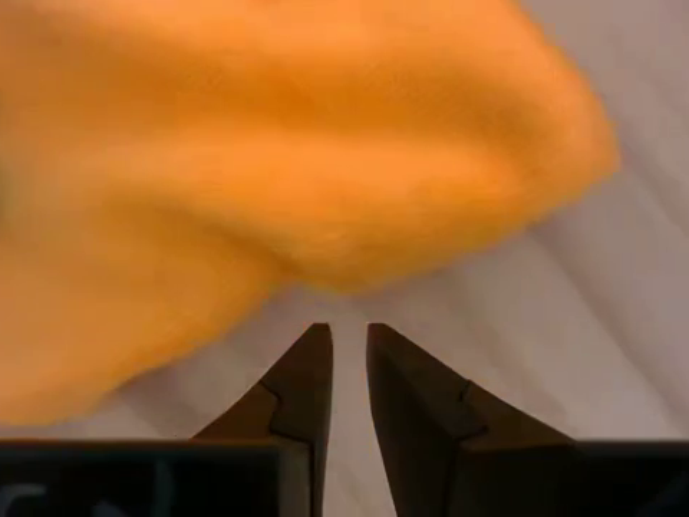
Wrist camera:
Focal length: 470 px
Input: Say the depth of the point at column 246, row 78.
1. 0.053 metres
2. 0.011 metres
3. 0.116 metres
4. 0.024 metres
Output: 3
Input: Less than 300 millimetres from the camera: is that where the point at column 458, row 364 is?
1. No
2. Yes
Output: 2
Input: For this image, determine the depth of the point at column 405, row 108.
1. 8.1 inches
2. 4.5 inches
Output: 2
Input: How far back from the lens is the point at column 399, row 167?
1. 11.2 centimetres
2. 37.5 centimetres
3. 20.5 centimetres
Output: 1
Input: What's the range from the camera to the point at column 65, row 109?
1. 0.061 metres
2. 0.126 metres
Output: 2
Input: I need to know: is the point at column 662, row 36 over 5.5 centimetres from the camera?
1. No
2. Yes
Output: 2
